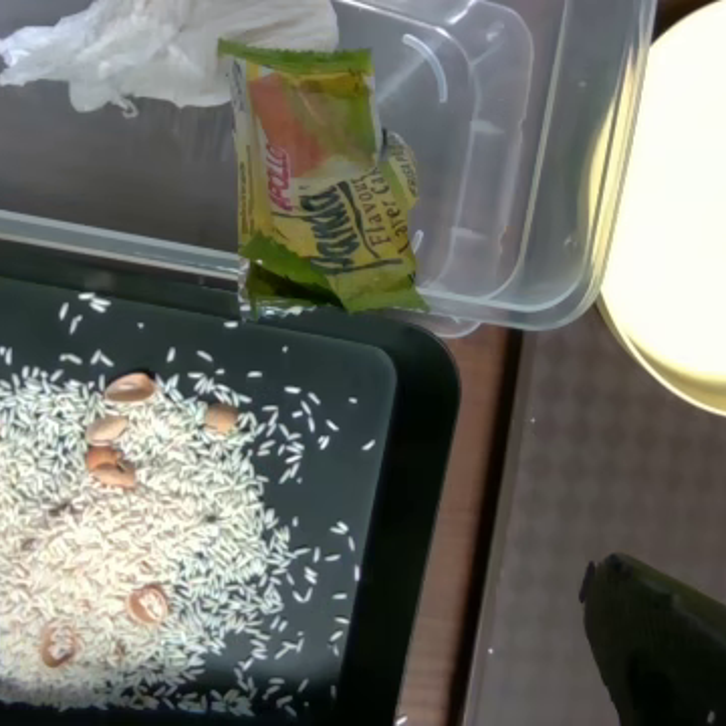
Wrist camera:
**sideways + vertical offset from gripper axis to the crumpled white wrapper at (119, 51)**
53 millimetres left; 70 millimetres up

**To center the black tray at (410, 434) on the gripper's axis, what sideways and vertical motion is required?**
53 millimetres right; 74 millimetres down

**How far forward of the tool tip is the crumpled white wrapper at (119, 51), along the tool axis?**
approx. 164 millimetres

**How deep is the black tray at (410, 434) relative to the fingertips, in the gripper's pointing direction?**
approx. 161 millimetres

